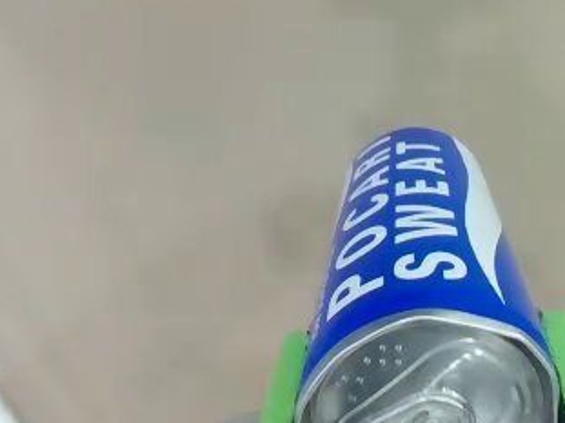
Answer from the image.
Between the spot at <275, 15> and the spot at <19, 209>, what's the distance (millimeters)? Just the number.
172
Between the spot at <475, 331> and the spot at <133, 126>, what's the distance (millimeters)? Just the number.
249
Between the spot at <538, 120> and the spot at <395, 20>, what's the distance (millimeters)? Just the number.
84
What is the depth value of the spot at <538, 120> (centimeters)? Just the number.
29.5
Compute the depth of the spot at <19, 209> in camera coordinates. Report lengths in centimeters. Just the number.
34.1
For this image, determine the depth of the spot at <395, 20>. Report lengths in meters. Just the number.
0.296
